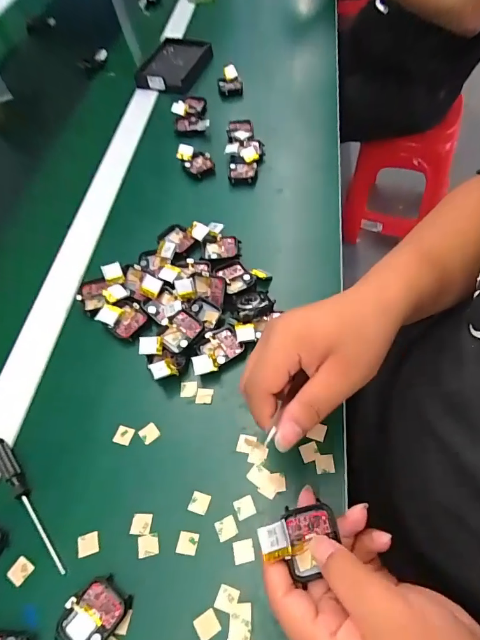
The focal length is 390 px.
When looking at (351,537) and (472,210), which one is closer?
(351,537)

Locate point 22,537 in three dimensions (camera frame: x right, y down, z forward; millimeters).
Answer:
(-171, 176, 329)

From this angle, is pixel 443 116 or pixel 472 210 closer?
pixel 472 210

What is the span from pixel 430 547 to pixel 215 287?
0.305m

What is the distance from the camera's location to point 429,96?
985 mm

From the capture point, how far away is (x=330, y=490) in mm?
311

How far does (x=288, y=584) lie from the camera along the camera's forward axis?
0.761 ft

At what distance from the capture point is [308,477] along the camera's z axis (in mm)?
321

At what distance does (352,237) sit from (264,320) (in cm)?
112.2

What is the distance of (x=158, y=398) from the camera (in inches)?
14.96

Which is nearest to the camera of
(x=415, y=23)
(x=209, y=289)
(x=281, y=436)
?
(x=281, y=436)

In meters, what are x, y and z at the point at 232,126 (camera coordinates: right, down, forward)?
(-0.006, -0.283, 0.610)

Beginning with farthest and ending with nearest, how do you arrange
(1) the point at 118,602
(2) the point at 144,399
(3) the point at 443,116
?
1. (3) the point at 443,116
2. (2) the point at 144,399
3. (1) the point at 118,602

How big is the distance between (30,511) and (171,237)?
12.33 inches

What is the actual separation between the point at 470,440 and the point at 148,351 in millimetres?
286

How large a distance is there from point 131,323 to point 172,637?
27.6 cm

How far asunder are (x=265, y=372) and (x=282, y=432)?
41 millimetres

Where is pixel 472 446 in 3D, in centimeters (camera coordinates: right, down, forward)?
(16.5, 9.0, 25.5)

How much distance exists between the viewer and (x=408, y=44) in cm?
101.1

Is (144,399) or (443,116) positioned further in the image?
(443,116)

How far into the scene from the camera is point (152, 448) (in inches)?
14.02

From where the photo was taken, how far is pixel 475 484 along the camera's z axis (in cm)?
24.5

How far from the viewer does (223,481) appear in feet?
1.082
